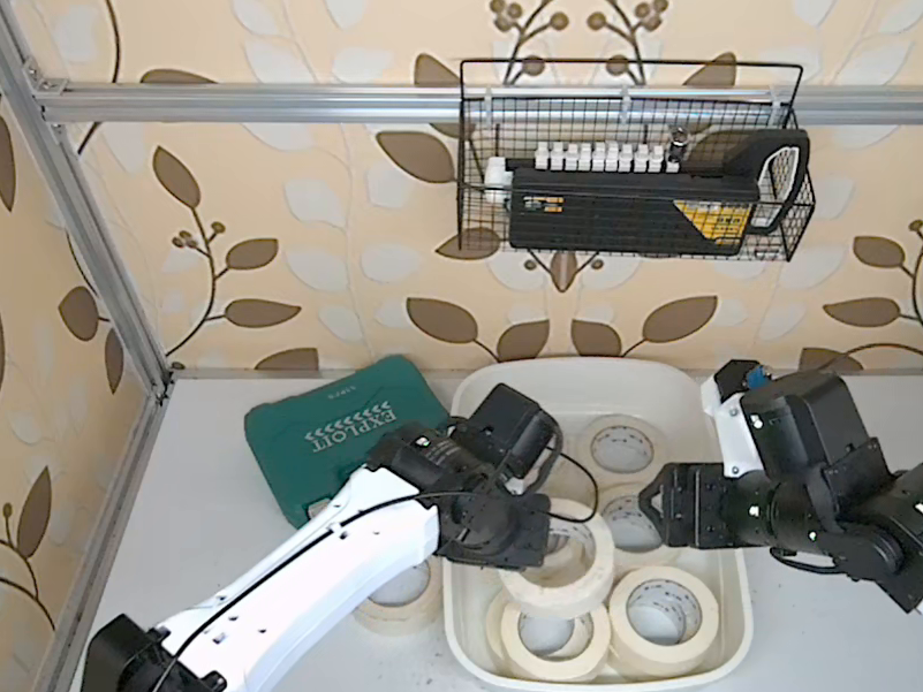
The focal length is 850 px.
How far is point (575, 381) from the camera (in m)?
1.25
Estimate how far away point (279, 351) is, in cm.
124.5
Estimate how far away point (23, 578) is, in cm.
96.1
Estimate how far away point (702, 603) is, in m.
0.91
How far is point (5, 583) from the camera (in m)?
0.93
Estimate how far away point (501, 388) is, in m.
0.65
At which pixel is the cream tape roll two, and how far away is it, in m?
(663, 661), 0.880 m
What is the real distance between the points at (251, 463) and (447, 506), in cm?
61.4
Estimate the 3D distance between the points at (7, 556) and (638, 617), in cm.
70.6
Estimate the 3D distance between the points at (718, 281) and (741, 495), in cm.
58.6
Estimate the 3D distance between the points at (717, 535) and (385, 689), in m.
0.44
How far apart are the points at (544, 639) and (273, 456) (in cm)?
42.2
